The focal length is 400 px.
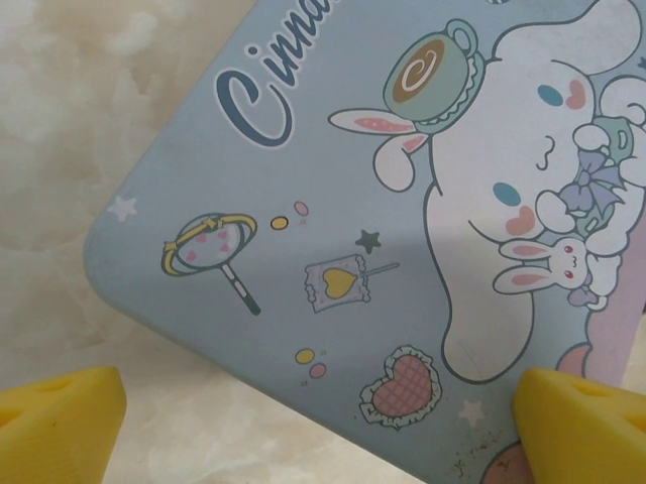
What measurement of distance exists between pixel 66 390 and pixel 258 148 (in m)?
0.066

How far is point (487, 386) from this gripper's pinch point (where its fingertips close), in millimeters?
40

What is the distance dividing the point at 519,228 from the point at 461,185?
0.061 ft

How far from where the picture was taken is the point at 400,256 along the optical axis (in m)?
0.096

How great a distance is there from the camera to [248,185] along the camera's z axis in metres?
0.094

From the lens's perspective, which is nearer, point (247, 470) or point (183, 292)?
point (183, 292)

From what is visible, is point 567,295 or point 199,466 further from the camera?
point 199,466

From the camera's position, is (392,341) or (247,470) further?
(247,470)

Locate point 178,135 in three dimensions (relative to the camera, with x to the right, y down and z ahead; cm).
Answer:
(-3.2, -2.6, 9.3)

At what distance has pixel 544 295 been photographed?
0.326ft

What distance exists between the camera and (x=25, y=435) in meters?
0.064

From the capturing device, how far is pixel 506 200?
10.3 cm

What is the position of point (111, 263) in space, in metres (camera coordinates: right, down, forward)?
(-0.045, 0.004, 0.086)

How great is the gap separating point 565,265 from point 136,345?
147mm

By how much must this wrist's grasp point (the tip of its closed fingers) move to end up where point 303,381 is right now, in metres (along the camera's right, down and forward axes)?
(-0.004, -0.004, -0.006)

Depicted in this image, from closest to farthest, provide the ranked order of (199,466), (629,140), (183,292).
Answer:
1. (183,292)
2. (629,140)
3. (199,466)

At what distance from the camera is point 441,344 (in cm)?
9.4

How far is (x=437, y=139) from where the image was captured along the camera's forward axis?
0.103m

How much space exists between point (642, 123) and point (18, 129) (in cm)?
22.4

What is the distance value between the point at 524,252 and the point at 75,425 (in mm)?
108

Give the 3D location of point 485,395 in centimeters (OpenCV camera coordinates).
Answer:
(4.0, 3.6, 9.4)

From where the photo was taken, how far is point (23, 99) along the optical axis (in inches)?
6.51

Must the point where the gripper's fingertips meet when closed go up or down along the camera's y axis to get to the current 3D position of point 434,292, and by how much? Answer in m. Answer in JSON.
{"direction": "up", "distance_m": 0.023}

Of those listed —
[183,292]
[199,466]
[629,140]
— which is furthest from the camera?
[199,466]

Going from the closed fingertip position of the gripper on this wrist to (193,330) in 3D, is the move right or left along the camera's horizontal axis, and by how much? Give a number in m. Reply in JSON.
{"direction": "left", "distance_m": 0.028}

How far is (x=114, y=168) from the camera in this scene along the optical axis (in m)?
0.165

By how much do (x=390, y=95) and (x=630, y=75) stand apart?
77 mm
